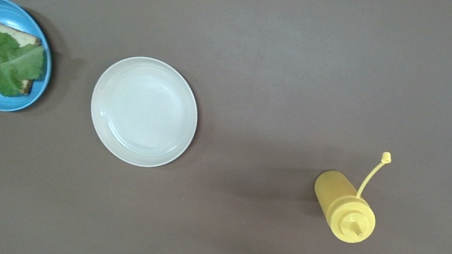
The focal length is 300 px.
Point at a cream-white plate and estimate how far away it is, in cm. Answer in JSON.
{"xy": [143, 104], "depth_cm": 56.6}
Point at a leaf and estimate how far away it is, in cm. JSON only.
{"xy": [19, 62], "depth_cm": 53.7}
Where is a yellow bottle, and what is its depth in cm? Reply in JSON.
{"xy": [350, 216], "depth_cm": 40.9}
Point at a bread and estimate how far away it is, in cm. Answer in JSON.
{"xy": [22, 38], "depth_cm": 54.4}
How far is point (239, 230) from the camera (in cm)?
61.0
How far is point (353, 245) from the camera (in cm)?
59.8
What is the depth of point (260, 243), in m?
0.613
